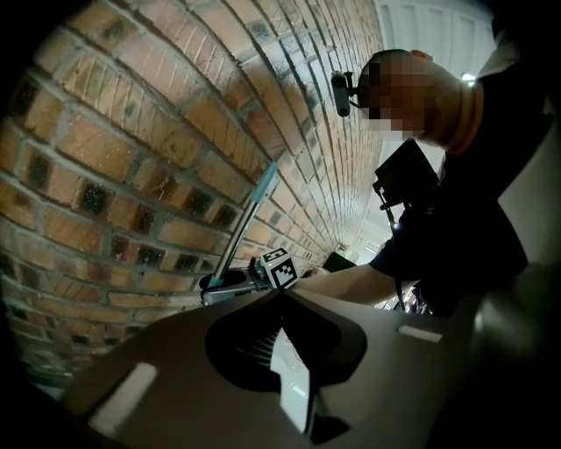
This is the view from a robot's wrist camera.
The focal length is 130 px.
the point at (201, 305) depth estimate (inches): 12.4
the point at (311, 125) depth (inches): 12.2
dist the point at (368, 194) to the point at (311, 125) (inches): 85.8
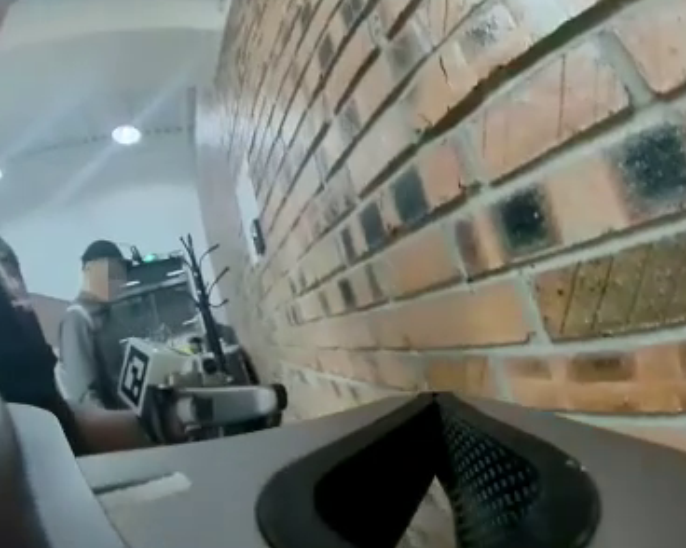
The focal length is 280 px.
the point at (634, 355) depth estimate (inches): 4.2
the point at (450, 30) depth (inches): 6.5
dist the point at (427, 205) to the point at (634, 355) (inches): 7.8
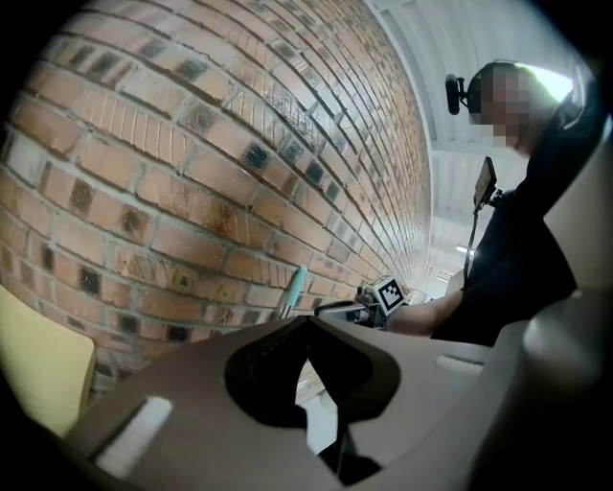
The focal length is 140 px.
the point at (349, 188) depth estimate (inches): 15.6
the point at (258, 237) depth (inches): 10.5
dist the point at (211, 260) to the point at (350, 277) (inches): 19.0
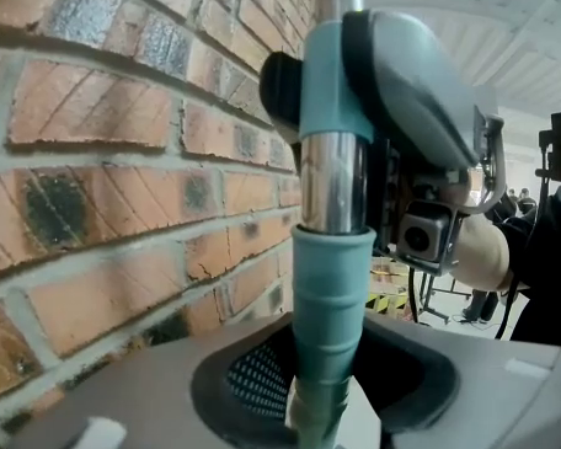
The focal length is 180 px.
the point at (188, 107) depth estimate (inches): 5.9
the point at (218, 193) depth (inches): 7.8
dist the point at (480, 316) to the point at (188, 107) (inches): 108.6
